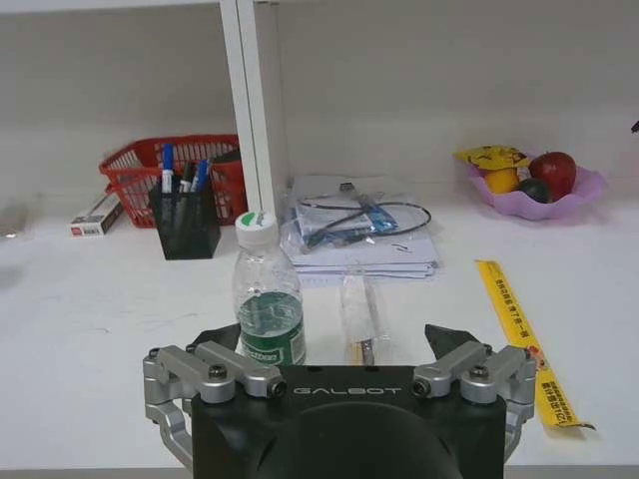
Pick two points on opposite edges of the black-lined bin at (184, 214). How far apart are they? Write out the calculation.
True size ≈ 12.3 cm
Opposite edges: (178, 178), (192, 259)
Size in the image = √((192 − 178)² + (259 − 178)²) = 82 px
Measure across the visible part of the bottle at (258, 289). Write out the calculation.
True size ≈ 5.2 cm
Opposite edges: (233, 291), (298, 286)
Size in the image = √((298 − 233)² + (291 − 286)²) = 65 px
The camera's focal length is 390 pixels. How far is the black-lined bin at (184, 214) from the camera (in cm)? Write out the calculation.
Depth = focal length × true size / size in the image = 390 × 12.3 / 82 = 58.5 cm
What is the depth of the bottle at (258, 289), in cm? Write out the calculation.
Depth = focal length × true size / size in the image = 390 × 5.2 / 65 = 31.2 cm
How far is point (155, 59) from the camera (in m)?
0.692
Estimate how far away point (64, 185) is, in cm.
81.8
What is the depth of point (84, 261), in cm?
59.6
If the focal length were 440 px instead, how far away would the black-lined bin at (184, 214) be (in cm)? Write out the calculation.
Depth = focal length × true size / size in the image = 440 × 12.3 / 82 = 66.0 cm
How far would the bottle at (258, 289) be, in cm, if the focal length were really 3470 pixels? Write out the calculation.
Depth = focal length × true size / size in the image = 3470 × 5.2 / 65 = 277.6 cm
